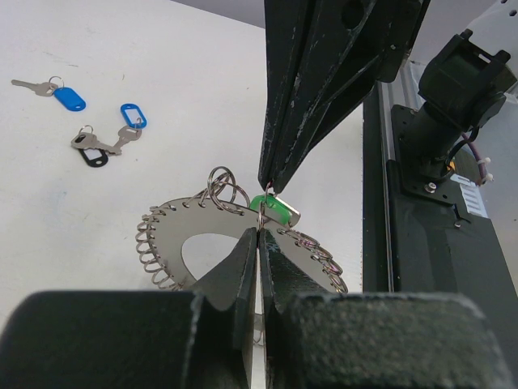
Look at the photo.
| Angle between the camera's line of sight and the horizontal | 49 deg |
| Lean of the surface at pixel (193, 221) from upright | 4 deg |
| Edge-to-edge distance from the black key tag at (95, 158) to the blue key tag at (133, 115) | 49mm |
